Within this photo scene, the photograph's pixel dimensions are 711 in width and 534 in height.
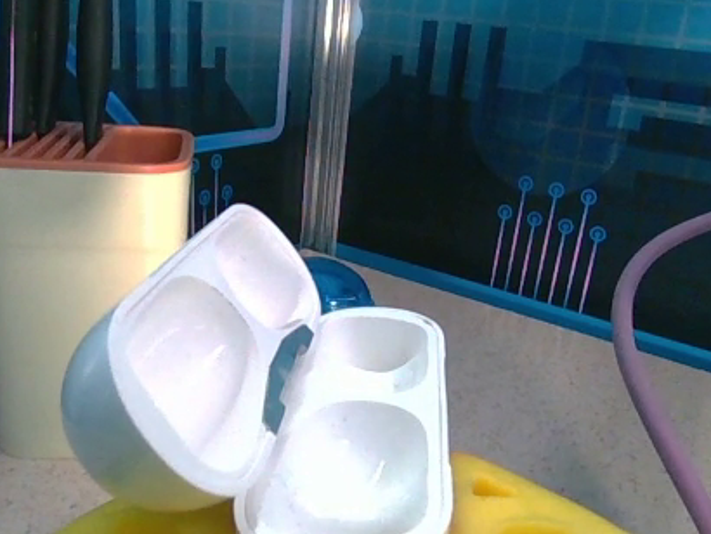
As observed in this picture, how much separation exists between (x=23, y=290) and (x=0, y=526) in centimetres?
13.6

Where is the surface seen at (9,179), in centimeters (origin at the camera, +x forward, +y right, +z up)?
(36.9, -19.3, 4.9)

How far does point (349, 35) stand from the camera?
851mm

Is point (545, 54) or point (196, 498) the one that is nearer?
point (196, 498)

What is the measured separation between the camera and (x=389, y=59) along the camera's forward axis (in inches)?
33.20

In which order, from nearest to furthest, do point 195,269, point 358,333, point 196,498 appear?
point 196,498
point 195,269
point 358,333

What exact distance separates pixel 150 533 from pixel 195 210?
710 mm

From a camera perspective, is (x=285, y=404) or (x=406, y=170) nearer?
(x=285, y=404)

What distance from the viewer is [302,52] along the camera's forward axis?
2.759 ft

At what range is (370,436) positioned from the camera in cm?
7.7

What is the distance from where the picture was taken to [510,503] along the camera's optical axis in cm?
7.5

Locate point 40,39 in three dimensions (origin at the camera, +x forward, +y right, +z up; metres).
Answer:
(0.433, -0.207, 0.150)

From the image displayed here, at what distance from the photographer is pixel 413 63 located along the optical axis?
0.828 metres

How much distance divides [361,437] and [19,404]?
418 mm

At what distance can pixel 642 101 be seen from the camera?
2.312 feet

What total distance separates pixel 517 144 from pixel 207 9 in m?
0.377

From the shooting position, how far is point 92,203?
38.2 centimetres
